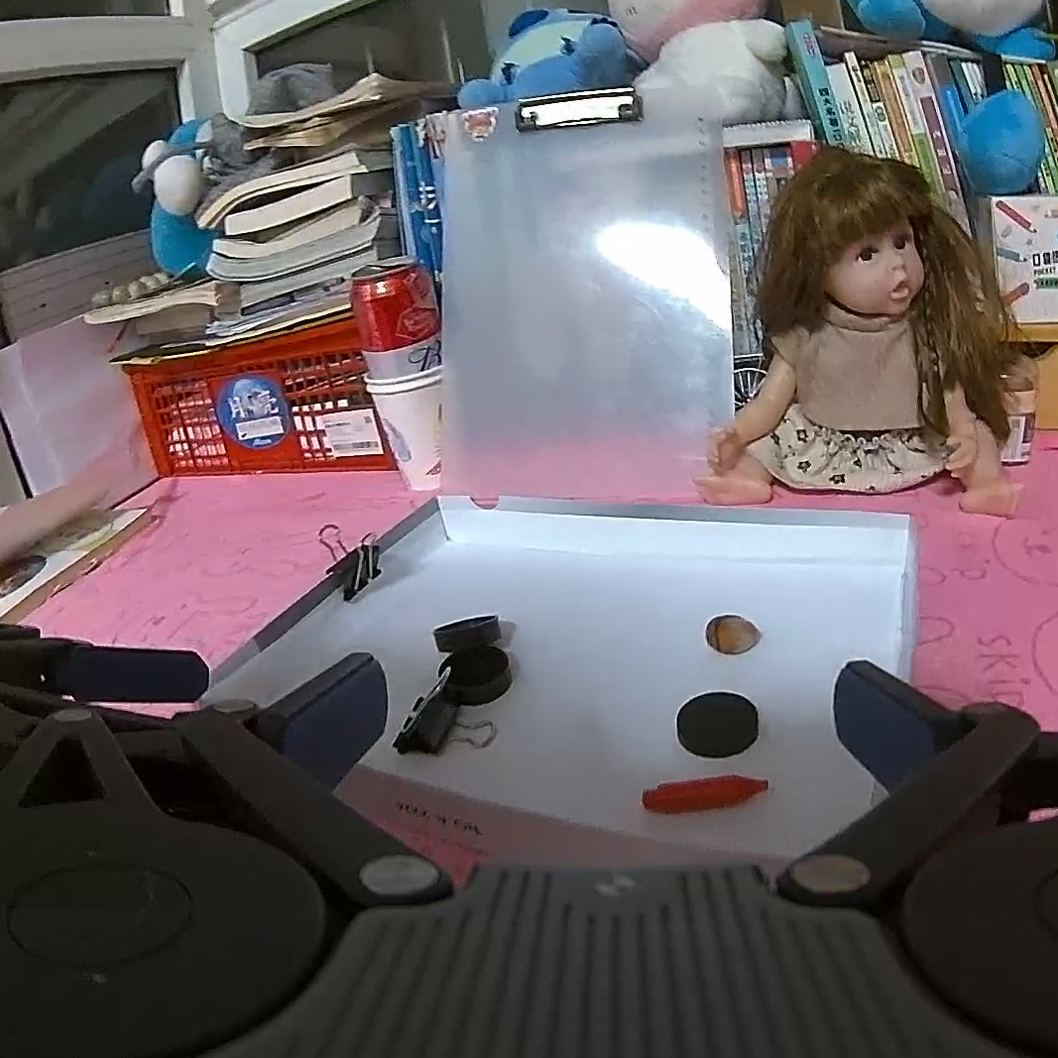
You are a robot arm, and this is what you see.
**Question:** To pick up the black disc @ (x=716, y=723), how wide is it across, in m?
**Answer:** 0.033 m

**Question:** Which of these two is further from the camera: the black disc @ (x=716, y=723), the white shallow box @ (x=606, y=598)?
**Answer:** The white shallow box

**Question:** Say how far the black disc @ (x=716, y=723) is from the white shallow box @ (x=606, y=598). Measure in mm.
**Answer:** 120 mm

